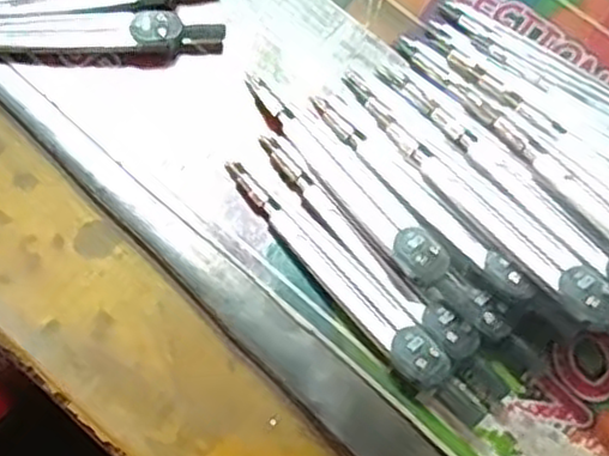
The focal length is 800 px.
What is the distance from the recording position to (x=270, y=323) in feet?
0.835

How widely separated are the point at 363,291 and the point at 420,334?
0.022m

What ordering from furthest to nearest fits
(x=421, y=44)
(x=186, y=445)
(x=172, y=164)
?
(x=421, y=44)
(x=172, y=164)
(x=186, y=445)

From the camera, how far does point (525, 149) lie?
0.275 m

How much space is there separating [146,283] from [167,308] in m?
0.011

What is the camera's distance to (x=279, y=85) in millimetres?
292

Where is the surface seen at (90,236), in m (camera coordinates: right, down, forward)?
(-0.072, 0.003, 0.261)

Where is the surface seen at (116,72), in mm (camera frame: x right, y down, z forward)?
(-69, -57, 289)

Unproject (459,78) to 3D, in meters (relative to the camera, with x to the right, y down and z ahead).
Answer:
(0.052, -0.052, 0.296)

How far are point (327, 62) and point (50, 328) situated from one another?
5.47 inches

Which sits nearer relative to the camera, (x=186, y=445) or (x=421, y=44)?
(x=186, y=445)

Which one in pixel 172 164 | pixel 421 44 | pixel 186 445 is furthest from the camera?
pixel 421 44

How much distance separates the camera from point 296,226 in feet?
0.882

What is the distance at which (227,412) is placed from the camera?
0.814ft

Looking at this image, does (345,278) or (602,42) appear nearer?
(345,278)

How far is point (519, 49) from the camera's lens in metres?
0.306

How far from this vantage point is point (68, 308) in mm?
250

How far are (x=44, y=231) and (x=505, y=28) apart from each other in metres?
0.186

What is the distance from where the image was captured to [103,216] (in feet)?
0.864

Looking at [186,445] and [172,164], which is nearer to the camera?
[186,445]

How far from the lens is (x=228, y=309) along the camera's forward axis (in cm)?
25.5

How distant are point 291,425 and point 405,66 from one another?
0.136 m

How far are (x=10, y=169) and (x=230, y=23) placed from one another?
10.0 cm
